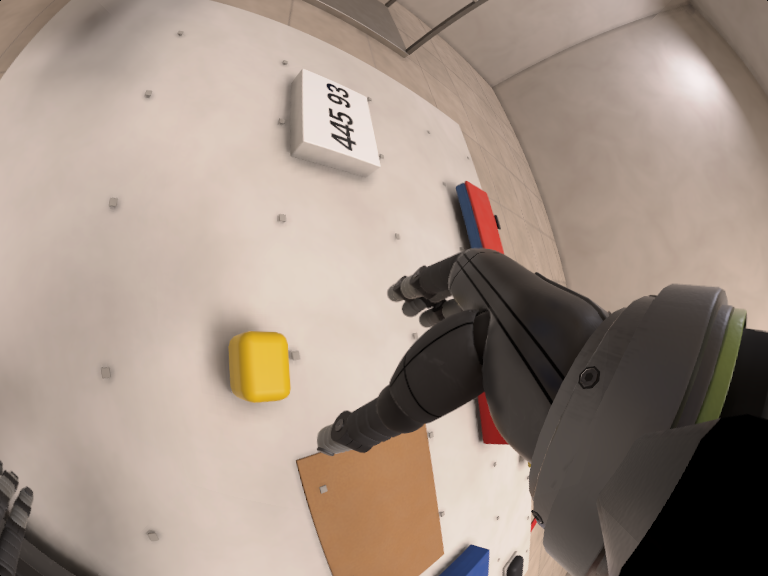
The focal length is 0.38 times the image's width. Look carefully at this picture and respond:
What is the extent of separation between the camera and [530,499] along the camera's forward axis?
830 mm

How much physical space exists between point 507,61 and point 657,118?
147.4 cm

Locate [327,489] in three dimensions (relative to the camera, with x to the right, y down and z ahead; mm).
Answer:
(-85, 303, 356)

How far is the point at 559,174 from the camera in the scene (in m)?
1.987

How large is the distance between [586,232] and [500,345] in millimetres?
2428

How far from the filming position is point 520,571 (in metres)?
0.614

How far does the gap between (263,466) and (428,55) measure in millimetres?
1886

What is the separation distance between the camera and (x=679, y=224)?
4.192 ft

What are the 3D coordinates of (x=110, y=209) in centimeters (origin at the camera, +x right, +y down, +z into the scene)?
(-35.0, -10.0, 24.1)

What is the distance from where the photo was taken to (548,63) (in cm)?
186.9

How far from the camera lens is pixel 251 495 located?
285mm

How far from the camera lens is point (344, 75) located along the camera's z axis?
0.636 m

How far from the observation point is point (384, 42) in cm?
90.4

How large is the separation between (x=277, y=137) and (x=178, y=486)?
0.562 meters

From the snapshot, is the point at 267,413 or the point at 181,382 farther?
the point at 267,413

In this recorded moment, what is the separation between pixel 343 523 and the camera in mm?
351

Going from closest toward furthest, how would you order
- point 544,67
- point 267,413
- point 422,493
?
point 267,413 < point 422,493 < point 544,67

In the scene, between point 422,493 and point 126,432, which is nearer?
point 126,432

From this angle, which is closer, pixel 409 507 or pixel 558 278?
pixel 409 507

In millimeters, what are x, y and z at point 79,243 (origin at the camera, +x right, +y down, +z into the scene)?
(-369, -54, 207)

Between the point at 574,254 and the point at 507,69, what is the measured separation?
1.909 meters

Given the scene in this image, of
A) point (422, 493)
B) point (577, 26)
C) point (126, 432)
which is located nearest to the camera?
point (126, 432)

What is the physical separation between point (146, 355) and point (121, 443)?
11.5 centimetres
